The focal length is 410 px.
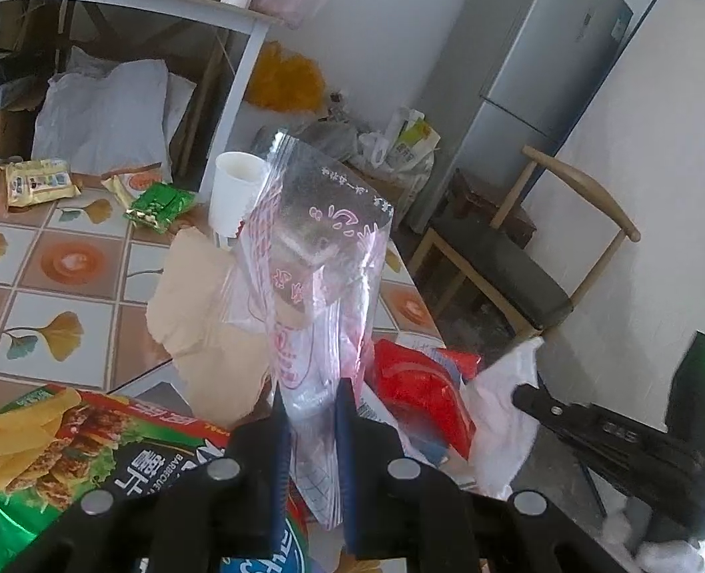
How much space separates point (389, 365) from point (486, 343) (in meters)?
1.31

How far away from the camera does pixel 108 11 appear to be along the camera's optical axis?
127.6 centimetres

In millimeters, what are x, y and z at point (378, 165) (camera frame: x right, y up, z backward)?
(106, 470, -1552)

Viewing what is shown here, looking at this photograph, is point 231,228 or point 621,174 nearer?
point 231,228

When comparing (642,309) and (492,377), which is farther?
(642,309)

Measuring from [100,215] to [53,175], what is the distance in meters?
0.08

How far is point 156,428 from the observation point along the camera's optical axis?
17.4 cm

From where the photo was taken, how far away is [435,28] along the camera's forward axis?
1868 millimetres

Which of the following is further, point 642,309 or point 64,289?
point 642,309

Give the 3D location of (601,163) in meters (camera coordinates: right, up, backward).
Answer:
(1.030, 0.499, -1.403)

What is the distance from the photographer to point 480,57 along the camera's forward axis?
5.290ft

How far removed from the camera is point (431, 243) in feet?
3.41

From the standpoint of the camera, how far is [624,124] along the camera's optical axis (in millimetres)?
1316

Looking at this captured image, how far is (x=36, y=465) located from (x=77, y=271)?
24.8 centimetres

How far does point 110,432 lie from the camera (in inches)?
6.18

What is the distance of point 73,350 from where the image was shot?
25.2cm

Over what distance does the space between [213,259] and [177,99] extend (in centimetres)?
128.7

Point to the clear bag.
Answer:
[320, 267]
